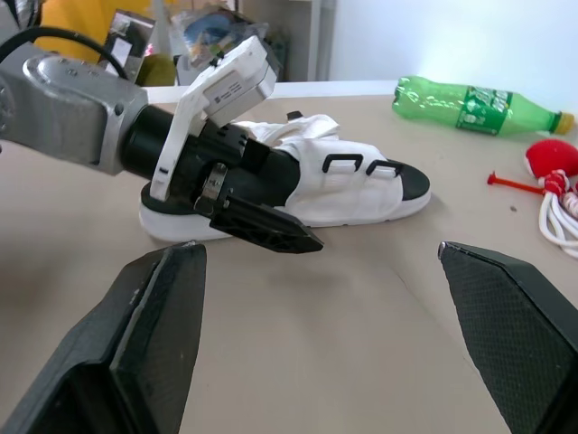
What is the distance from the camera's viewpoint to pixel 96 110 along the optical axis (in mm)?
200

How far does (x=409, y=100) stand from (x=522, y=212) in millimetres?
264

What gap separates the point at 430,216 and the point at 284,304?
173mm

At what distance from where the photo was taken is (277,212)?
0.24 m

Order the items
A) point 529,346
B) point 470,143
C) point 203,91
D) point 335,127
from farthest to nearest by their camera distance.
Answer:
point 470,143 > point 335,127 > point 203,91 > point 529,346

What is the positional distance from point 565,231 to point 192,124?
0.33m

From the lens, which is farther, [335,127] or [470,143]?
[470,143]

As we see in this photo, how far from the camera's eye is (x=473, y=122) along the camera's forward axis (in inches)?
19.80

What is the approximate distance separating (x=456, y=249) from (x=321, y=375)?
12.6 cm

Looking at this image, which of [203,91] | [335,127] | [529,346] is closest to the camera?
[529,346]

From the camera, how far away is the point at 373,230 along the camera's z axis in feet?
0.99

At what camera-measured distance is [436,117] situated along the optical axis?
21.27 inches

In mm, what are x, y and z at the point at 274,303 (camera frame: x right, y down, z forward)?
(-11, 56, 229)

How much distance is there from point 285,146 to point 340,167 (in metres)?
0.05

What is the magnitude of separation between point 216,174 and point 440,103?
1.424ft

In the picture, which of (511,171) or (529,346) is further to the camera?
(511,171)

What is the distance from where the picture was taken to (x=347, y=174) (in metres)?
0.27

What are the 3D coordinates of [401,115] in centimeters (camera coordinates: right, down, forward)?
(17.5, -16.0, 55.4)

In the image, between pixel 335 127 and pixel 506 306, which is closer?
pixel 506 306

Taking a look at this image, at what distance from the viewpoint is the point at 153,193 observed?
0.701ft

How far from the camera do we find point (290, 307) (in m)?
0.23

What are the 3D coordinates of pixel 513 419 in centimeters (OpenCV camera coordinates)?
(4.5, 4.1, 7.0)

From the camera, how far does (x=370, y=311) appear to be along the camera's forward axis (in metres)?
0.23
